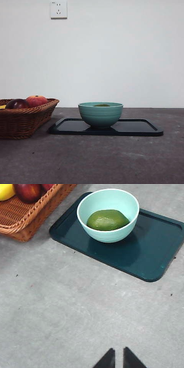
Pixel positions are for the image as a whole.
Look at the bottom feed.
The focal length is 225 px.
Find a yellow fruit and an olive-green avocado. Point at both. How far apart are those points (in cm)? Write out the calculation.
Yellow fruit: pixel (3, 190), depth ≈ 51.8 cm
Olive-green avocado: pixel (107, 219), depth ≈ 42.9 cm
Gap across the image ≈ 26.3 cm
Depth gap = 51.8 - 42.9 = 8.9 cm
Straight-line distance = √(gap across the image² + depth gap²) = √(26.3² + 8.9²) = 27.8 cm
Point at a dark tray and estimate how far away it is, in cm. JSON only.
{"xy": [154, 247], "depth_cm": 46.0}
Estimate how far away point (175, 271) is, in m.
0.433
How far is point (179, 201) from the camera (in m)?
0.528
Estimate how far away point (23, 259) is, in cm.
46.8
